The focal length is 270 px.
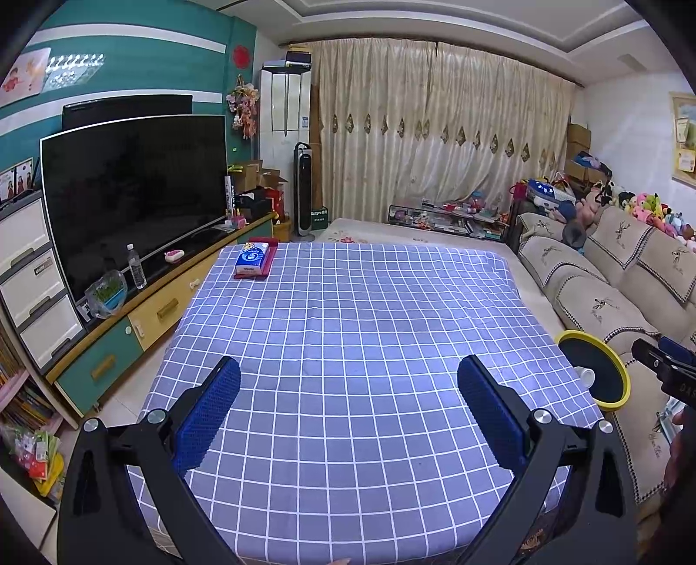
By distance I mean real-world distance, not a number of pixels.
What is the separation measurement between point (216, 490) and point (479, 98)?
321.9 centimetres

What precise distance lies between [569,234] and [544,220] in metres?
0.27

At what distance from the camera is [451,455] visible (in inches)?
8.23

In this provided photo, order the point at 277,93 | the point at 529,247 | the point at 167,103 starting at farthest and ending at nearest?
the point at 277,93, the point at 529,247, the point at 167,103

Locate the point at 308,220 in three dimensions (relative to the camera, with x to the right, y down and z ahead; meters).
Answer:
(-0.372, -0.664, 2.599)

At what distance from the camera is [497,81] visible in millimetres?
1832

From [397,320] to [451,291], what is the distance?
14.7cm

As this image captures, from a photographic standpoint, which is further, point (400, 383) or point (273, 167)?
point (273, 167)

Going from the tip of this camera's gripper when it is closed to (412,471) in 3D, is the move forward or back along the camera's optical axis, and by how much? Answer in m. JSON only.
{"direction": "forward", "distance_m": 0.068}

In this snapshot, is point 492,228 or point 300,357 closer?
point 300,357

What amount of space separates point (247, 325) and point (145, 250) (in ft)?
4.66

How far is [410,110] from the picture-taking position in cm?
232.0

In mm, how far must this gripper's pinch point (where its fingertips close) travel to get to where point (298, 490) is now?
157

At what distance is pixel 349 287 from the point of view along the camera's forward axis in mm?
472

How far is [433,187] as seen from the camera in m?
2.71

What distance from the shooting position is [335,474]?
19.7 cm

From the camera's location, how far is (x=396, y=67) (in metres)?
2.07

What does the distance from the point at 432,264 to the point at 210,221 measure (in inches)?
69.63

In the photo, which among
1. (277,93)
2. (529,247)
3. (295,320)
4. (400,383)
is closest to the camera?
(400,383)

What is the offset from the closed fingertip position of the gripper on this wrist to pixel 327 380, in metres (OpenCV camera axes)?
(-0.021, 0.073, 0.165)

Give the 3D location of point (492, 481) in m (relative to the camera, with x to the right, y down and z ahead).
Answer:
(0.140, 0.186, 0.176)

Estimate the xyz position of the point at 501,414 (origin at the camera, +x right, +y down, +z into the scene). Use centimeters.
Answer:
(5.1, 4.2, 6.9)

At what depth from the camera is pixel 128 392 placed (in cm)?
94.4

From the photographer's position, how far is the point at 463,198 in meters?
2.65

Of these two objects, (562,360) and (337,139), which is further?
(337,139)

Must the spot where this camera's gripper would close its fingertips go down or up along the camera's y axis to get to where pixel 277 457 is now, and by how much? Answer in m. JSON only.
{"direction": "down", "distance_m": 0.125}

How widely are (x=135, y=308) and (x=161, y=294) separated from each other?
189mm
